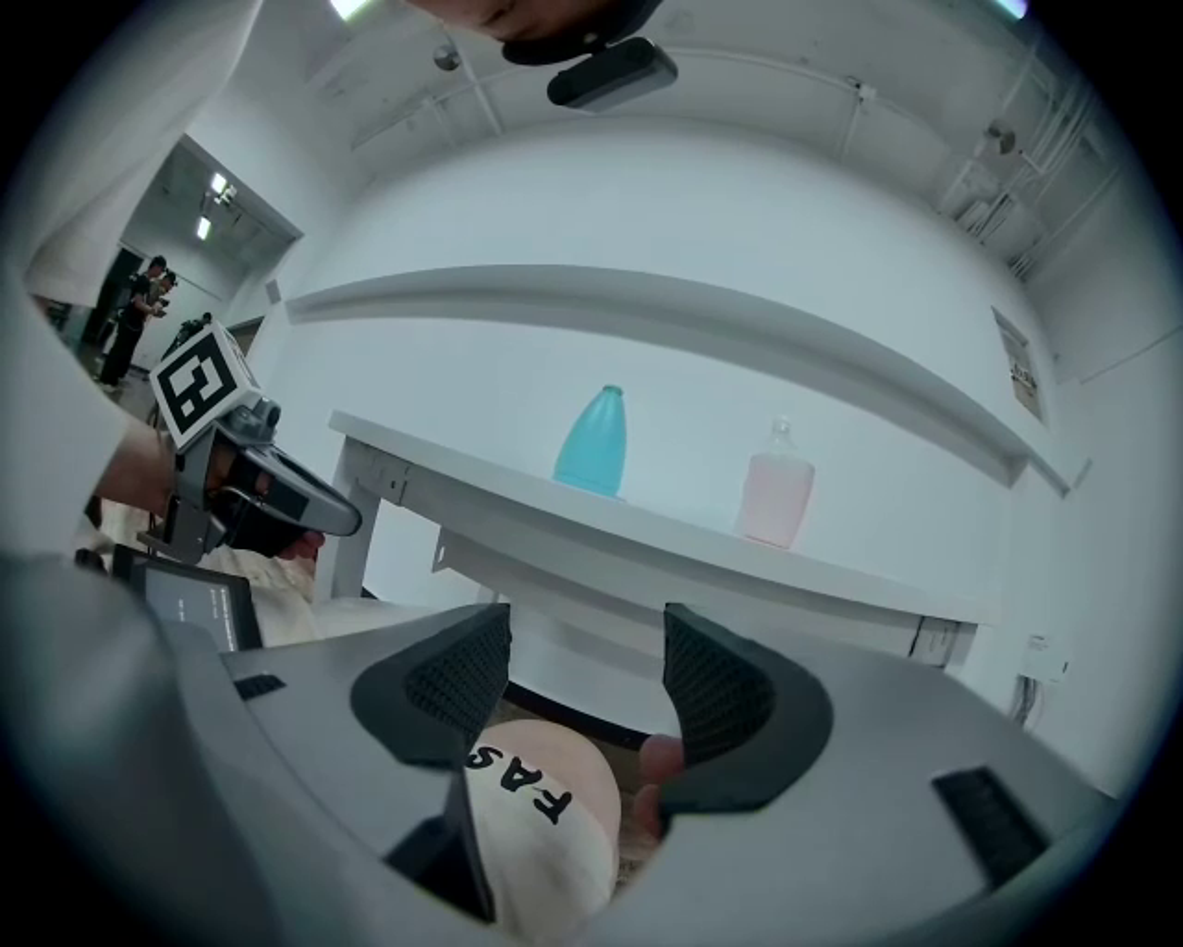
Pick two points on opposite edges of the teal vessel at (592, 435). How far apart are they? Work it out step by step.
True size: about 6.8 cm
Edge pixels: (570, 430), (625, 444)
Size in the image = sqrt((625 - 570)^2 + (444 - 430)^2) = 57 px
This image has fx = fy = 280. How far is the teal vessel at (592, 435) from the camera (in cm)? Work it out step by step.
Distance from the camera = focal length * true size / size in the image = 280 * 6.8 / 57 = 33.4 cm
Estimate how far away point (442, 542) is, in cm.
29.4
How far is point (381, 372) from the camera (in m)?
1.130
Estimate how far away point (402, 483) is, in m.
0.263
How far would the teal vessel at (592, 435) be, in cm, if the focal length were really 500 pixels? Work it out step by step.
Distance from the camera = focal length * true size / size in the image = 500 * 6.8 / 57 = 59.6 cm
